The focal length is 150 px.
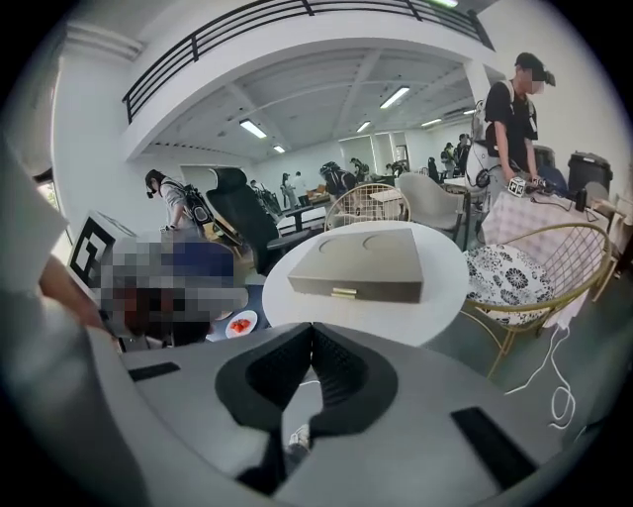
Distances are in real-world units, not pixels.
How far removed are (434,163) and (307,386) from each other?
5.172m

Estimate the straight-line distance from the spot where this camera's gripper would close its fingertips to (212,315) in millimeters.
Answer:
94

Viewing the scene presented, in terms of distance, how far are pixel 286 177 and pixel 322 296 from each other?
5063 mm

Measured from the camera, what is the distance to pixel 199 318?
112mm

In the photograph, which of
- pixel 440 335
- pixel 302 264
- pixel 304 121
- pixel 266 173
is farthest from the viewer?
pixel 266 173

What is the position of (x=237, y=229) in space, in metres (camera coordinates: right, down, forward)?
(-0.450, -0.123, 0.812)

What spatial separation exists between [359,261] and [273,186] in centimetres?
542.0

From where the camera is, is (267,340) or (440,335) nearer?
(267,340)

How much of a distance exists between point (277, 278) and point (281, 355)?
1.065 ft

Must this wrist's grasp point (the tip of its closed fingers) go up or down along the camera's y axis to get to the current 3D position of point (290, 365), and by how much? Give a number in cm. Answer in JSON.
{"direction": "down", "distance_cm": 1.9}

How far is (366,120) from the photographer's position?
3941mm

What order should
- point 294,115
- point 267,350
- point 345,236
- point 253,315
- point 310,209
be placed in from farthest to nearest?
point 294,115 > point 310,209 > point 253,315 > point 345,236 > point 267,350

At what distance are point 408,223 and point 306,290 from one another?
39.7 centimetres

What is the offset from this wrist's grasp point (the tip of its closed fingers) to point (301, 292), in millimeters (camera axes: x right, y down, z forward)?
(-22, 36, 198)

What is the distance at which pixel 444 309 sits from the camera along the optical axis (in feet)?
0.556

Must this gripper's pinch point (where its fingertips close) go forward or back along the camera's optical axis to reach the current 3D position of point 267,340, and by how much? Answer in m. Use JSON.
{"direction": "back", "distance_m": 0.033}

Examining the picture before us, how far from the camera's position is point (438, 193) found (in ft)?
2.287

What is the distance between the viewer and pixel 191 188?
1.180m

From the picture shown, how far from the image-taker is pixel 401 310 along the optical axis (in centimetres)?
19.8

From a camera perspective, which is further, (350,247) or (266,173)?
(266,173)

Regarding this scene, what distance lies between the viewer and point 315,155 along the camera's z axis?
4841 millimetres

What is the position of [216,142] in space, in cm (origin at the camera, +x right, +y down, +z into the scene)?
(-244.8, -268.1, 281.4)

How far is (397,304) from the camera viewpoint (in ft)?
0.688

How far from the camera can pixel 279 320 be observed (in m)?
0.254

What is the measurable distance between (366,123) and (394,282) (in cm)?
573.3

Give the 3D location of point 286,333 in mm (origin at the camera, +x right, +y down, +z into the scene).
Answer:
(-18, 52, 86)

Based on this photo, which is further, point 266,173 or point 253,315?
point 266,173
